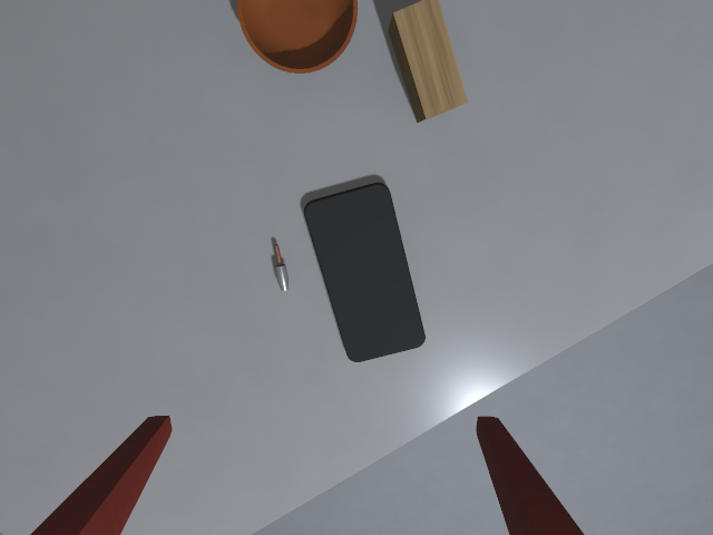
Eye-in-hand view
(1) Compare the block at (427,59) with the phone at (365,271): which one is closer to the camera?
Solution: I'd say the block.
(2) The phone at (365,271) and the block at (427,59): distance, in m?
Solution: Estimated: 0.163 meters.
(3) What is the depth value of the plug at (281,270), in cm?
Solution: About 33.8 centimeters.
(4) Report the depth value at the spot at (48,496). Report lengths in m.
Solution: Looks like 0.406 meters.
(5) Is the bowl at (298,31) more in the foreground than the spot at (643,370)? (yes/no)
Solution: Yes.
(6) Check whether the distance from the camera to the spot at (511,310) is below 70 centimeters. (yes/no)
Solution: Yes.
